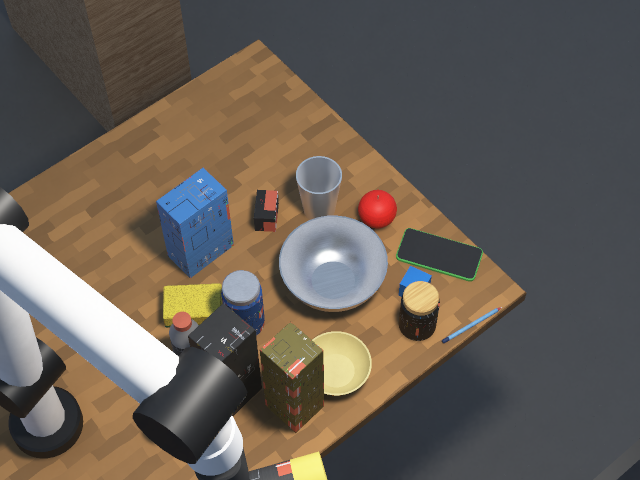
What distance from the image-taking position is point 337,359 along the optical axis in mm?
2007

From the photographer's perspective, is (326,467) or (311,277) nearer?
(311,277)

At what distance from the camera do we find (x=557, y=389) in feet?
9.790

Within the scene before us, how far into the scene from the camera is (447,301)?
2.070 meters

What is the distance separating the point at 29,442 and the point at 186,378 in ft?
2.315

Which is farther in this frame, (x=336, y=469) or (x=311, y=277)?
(x=336, y=469)

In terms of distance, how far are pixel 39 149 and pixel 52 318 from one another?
84.54 inches

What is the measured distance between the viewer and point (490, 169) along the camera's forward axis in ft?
10.969

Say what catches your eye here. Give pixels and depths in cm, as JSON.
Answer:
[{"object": "phone", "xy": [439, 254], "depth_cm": 211.1}, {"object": "jar", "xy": [419, 311], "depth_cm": 194.2}]

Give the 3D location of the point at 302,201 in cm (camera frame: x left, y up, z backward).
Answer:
(3.1, 6.9, -211.8)

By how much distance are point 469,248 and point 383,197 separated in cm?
17.9

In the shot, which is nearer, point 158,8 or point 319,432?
point 319,432

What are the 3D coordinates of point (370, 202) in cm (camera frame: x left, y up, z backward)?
(-9.0, 6.6, -210.6)

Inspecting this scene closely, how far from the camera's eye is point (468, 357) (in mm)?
3033

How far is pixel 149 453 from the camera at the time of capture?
75.76 inches

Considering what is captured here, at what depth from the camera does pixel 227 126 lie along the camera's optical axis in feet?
7.466

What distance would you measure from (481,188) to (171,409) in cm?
214.9

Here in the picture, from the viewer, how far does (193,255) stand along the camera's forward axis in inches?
80.70
